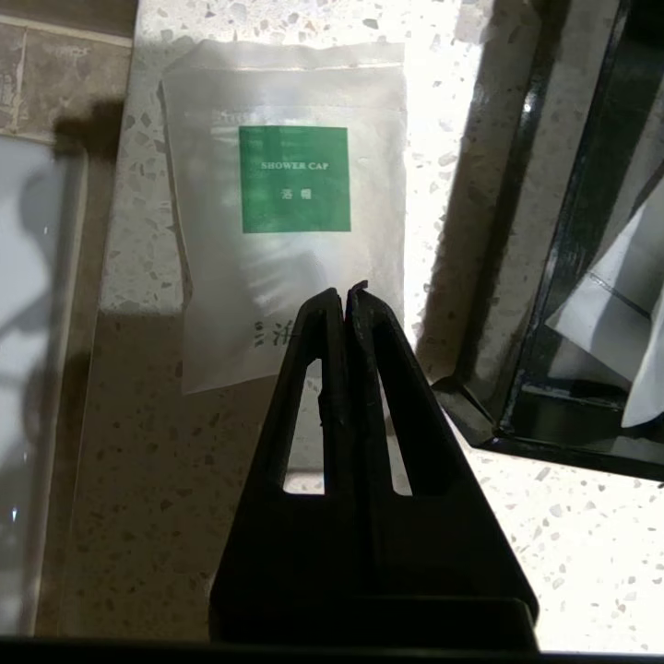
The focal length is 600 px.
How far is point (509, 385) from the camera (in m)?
0.140
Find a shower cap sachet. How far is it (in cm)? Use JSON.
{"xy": [286, 212], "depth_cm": 16.0}
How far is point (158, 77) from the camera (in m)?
0.167
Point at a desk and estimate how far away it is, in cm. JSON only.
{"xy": [625, 571], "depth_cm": 20.6}
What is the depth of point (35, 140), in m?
0.402
